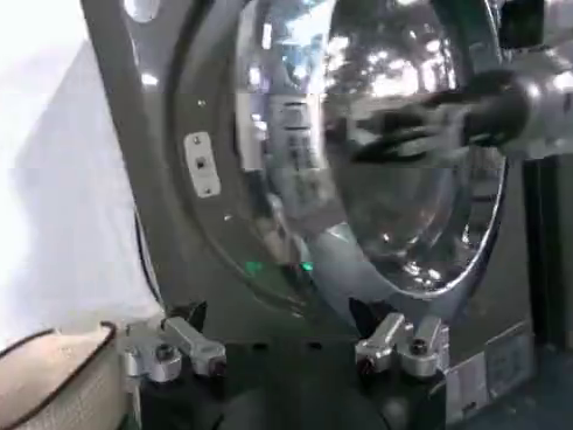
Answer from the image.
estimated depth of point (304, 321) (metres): 0.599
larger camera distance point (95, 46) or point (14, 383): point (14, 383)
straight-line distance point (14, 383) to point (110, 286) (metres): 0.400
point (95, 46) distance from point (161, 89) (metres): 0.099
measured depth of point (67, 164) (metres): 1.121
